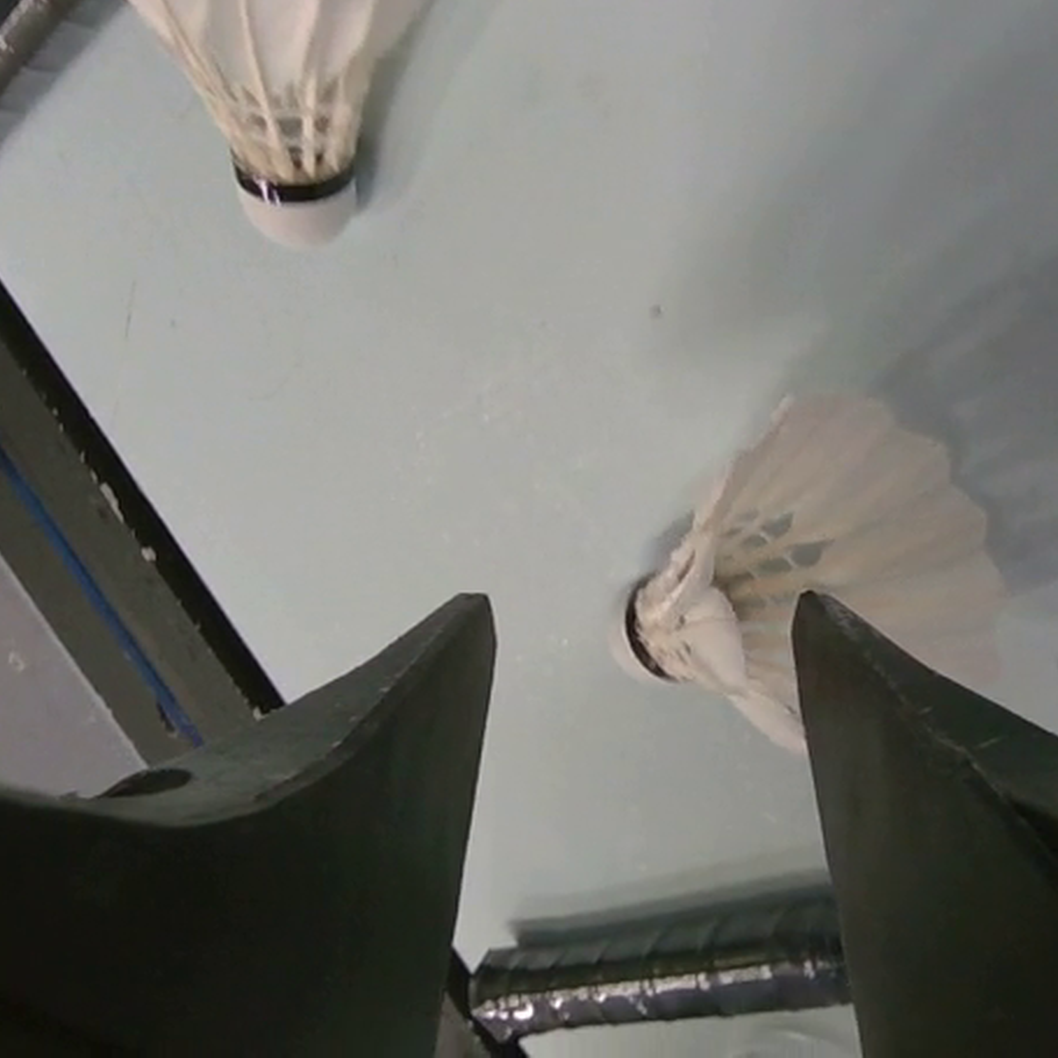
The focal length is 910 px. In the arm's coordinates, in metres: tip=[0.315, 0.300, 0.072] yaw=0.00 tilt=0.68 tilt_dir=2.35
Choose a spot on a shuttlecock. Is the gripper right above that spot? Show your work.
Shuttlecock: pixel (838, 552)
Where the gripper would land: (700, 556)
Offset right in the image ≈ 0.021 m
Offset up in the image ≈ 0.000 m
Image right, in the arm's axes = (cos(yaw), sin(yaw)) = (cos(0.00), sin(0.00)) = (1.000, 0.000)
Image up, in the arm's axes = (-sin(yaw), cos(yaw)) = (0.000, 1.000)
Move = offset right × image right + offset up × image up = 0.021 × (1.000, 0.000) + 0.000 × (0.000, 1.000) = (0.021, 0.000) m
Goal = tip + move = (0.315, 0.300) + (0.021, 0.000) = (0.336, 0.300) m
Distance to move = √(0.021² + 0.000²) = 0.021 m
Lined up (within 0.02 m)? 0.021 ≥ 0.02, so no
